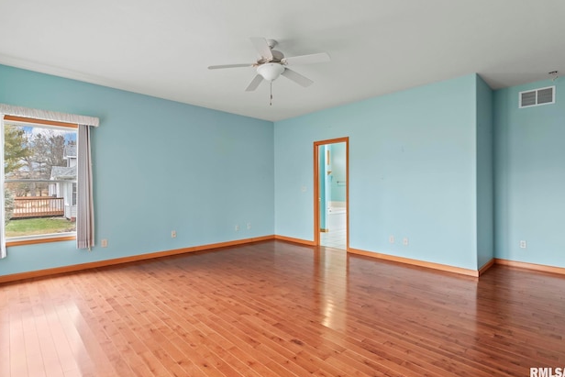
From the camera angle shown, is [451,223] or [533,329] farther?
[451,223]

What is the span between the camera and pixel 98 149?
4.49 meters

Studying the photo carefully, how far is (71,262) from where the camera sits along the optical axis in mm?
4281

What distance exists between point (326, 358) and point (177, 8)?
310cm

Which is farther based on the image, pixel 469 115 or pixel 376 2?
pixel 469 115

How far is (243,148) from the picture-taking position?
6.43 m

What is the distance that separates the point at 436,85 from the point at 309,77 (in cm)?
196

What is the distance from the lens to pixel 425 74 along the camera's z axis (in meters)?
4.07

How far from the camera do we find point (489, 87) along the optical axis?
178 inches

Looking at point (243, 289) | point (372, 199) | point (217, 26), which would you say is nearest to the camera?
point (217, 26)

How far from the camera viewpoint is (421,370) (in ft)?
6.52

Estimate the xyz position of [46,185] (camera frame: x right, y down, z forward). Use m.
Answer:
(-3.40, -0.04, 4.16)

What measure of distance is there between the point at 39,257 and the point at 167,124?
2.76m

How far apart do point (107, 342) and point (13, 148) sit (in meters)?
3.26

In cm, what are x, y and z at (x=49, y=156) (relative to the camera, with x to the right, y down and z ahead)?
(-338, -47, 419)

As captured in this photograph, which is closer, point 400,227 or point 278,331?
point 278,331

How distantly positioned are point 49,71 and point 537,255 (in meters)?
7.46

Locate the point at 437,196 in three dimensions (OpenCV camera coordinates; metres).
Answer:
(2.36, 0.12, 4.43)

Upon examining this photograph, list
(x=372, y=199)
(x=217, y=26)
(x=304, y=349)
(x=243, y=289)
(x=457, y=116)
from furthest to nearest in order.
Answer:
(x=372, y=199), (x=457, y=116), (x=243, y=289), (x=217, y=26), (x=304, y=349)

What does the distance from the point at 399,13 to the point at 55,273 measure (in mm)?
5336

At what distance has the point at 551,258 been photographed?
4247 millimetres

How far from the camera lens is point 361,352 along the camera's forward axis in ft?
7.21

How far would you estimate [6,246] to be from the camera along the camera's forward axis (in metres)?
3.79
